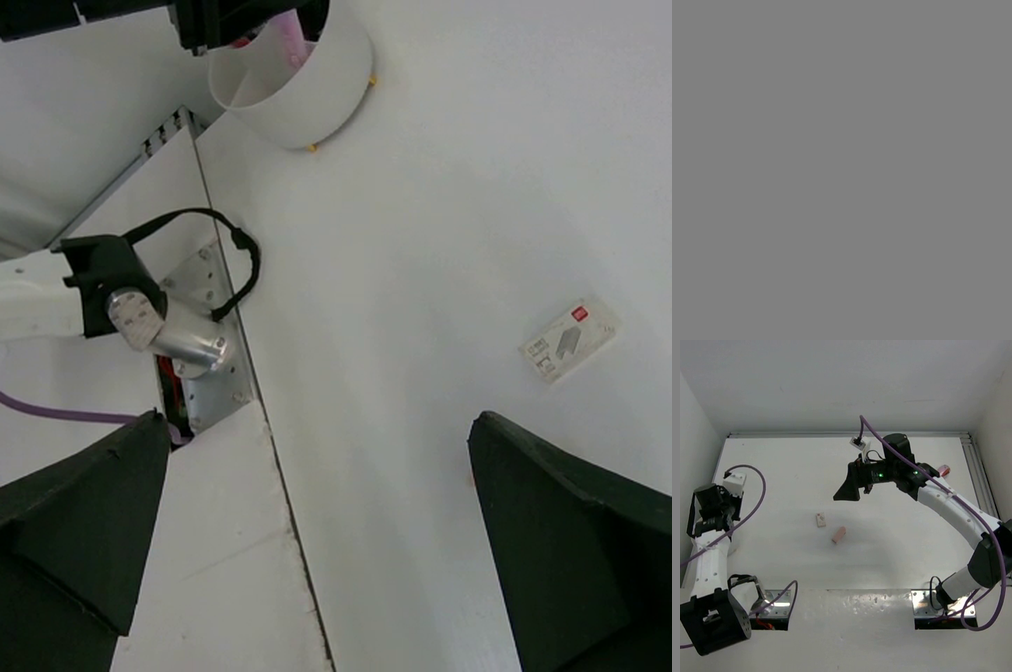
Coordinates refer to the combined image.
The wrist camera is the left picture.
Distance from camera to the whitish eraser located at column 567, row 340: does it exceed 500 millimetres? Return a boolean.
False

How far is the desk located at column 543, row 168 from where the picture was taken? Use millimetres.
425 millimetres.

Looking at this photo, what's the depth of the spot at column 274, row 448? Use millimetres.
504 millimetres.

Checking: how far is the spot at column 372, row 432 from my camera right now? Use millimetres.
448 millimetres.

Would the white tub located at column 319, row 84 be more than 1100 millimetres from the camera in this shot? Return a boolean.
False

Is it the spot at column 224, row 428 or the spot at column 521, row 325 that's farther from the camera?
The spot at column 224, row 428.

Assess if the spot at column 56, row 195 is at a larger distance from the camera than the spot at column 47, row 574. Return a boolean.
True

